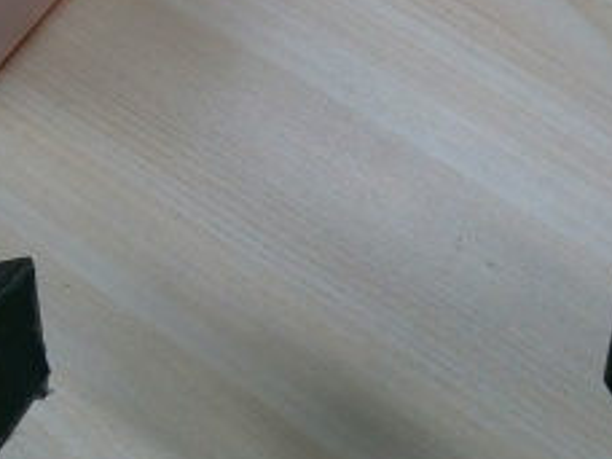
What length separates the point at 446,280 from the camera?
0.153 meters

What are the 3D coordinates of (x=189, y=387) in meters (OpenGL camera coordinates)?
(-0.029, -0.039, -0.142)

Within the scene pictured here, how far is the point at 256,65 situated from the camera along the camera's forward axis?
16.8 centimetres

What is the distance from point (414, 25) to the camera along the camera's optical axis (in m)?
0.174

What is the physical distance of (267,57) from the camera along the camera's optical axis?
0.169 meters

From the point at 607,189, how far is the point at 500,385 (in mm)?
62

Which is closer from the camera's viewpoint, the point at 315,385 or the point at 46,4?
the point at 315,385

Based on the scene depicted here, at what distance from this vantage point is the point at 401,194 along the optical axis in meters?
0.159

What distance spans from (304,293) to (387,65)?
0.071 m

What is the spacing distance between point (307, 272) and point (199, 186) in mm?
37

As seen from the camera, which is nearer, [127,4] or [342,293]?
[342,293]

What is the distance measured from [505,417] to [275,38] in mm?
120

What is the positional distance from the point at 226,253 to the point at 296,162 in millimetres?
32

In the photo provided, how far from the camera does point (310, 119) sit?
6.46 inches

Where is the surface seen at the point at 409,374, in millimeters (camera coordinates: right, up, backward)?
(25, -36, -146)

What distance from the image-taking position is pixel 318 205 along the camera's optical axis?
157 millimetres

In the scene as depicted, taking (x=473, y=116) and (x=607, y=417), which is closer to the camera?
(x=607, y=417)

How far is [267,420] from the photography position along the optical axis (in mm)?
141

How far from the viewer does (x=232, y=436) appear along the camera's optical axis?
0.140m

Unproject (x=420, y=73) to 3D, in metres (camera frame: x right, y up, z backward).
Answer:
(0.032, 0.044, -0.169)

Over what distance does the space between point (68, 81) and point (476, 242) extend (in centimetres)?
12.2
